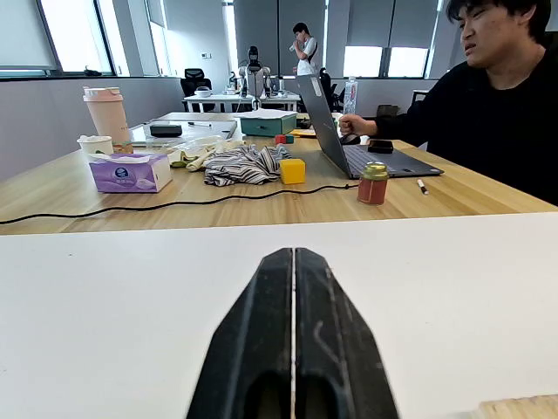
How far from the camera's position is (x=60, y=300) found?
27.7 cm

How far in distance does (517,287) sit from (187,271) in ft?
1.220

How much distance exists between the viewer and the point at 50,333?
242 millimetres

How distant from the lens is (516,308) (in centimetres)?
26.2

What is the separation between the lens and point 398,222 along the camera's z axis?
409mm

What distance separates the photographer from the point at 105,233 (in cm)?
38.7

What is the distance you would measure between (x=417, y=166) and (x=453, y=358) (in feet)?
1.896

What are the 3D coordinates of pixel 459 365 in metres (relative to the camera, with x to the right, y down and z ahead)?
(0.138, 0.109, 0.212)

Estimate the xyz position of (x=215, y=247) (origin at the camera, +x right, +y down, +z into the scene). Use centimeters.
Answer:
(-9.6, 2.6, 35.8)

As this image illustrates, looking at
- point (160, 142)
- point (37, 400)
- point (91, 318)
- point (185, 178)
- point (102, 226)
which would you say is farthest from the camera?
point (160, 142)

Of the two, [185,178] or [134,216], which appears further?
[185,178]

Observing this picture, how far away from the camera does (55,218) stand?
45.5 centimetres

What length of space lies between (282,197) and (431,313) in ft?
1.146

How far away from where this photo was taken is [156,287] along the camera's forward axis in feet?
0.960

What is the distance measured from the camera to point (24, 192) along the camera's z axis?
55.4cm

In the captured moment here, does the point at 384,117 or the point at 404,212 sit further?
the point at 384,117

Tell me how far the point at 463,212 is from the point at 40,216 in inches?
29.15

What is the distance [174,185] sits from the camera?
1.943 feet

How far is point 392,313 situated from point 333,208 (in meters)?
0.266

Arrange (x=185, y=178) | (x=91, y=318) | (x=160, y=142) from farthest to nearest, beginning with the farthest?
1. (x=160, y=142)
2. (x=185, y=178)
3. (x=91, y=318)

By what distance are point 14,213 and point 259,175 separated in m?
0.460

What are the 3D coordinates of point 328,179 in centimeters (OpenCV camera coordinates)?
(10.0, -11.8, 63.1)

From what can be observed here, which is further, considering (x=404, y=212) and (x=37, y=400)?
(x=404, y=212)
